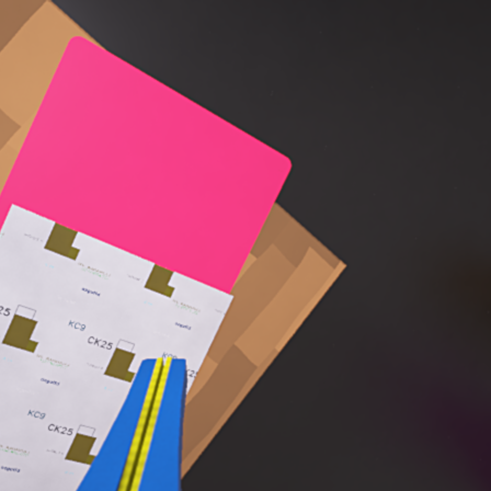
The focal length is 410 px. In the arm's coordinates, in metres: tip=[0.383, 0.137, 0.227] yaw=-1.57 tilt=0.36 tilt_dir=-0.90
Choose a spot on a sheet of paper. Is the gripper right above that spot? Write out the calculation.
Sheet of paper: at (43, 374)
Going straight down, the gripper lands at: (133, 234)
Gap right in the picture ≈ -0.087 m
Gap up in the picture ≈ -0.122 m
Picture right, in the arm's axes = (cos(yaw), sin(yaw)) = (cos(-1.57), sin(-1.57)) = (0.001, -1.000)
Picture up, in the arm's axes = (-sin(yaw), cos(yaw)) = (1.000, 0.001)
Move = gap right × picture right + gap up × picture up = -0.087 × (0.001, -1.000) + (-0.122) × (1.000, 0.001) = (-0.122, 0.087) m
Target = tip + move = (0.383, 0.137) + (-0.122, 0.087) = (0.261, 0.224) m
Length of the move = √((-0.122)² + 0.087²) = 0.150 m
Lined up (within 0.02 m)? 0.150 ≥ 0.02, so no
